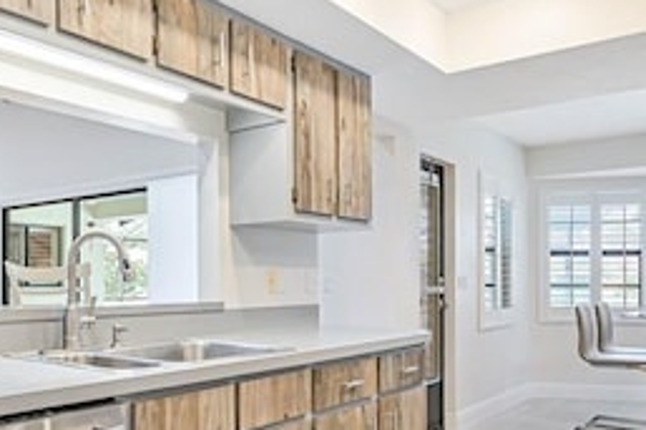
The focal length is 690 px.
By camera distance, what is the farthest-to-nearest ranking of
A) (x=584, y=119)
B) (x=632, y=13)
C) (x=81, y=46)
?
(x=584, y=119), (x=632, y=13), (x=81, y=46)

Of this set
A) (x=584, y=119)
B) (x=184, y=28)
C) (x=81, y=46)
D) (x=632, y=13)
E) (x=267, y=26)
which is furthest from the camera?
(x=584, y=119)

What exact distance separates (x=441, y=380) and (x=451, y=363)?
0.53ft

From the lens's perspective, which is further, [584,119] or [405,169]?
[584,119]

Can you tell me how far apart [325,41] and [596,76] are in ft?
5.64

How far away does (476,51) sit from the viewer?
156 inches

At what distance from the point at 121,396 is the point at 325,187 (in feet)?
6.03

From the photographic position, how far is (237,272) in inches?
125

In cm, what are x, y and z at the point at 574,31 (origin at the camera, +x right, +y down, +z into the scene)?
(109, -83, 374)

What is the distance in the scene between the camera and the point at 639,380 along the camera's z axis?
765cm

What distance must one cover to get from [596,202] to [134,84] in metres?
6.56

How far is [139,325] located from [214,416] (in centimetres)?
71

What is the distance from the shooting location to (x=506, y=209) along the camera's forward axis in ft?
24.3

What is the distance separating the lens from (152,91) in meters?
2.65

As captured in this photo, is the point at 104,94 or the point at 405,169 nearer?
the point at 104,94

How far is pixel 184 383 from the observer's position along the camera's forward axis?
1.87 m

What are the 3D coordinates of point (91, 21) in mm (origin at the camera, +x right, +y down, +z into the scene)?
(-723, -602, 2101)

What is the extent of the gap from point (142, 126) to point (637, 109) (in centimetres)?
502

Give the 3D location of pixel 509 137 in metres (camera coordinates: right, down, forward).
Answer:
(1.66, -0.71, 7.49)

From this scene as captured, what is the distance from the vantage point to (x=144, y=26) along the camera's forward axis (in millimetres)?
2328

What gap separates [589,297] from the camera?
26.4ft

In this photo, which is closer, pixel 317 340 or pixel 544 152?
pixel 317 340

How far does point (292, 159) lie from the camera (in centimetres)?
311
